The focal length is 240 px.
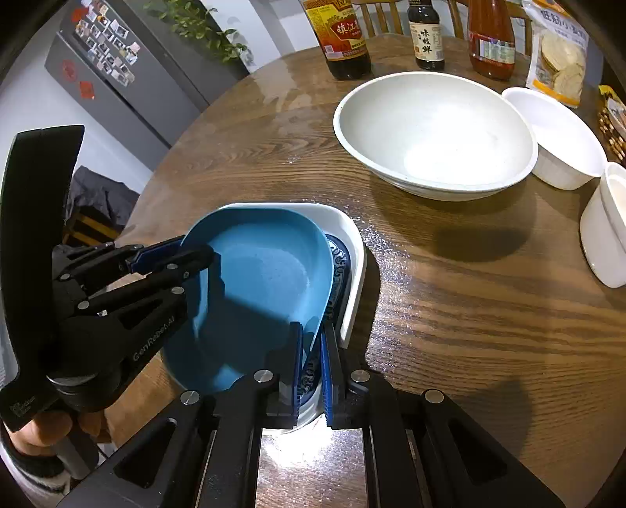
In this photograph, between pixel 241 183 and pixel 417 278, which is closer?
pixel 417 278

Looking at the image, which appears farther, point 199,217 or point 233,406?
point 199,217

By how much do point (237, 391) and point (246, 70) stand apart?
5.155 ft

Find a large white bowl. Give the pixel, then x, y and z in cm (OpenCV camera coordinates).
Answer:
(434, 129), at (10.7, -12.0, 16.4)

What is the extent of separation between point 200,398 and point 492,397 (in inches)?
5.96

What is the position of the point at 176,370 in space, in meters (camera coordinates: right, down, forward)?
(-0.100, 0.076, 0.147)

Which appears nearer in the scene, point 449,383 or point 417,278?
point 449,383

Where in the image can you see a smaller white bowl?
(556, 133)

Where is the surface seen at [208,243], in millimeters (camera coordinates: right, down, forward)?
(-79, -19, 173)

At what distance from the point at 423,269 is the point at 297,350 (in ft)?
0.325

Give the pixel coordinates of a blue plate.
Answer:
(262,289)

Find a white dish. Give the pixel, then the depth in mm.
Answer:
[352,266], 134 mm

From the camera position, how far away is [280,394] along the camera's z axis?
70 millimetres

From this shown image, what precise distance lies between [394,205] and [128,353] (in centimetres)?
18.4

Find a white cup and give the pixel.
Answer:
(607, 227)

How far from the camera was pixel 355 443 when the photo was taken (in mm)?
116

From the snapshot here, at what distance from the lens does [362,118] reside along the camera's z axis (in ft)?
0.516

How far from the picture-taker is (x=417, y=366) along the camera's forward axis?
12.3 cm

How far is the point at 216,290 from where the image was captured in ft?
0.549

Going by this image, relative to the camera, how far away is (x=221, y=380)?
0.145 metres

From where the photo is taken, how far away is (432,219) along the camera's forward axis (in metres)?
0.154

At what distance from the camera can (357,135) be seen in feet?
0.496
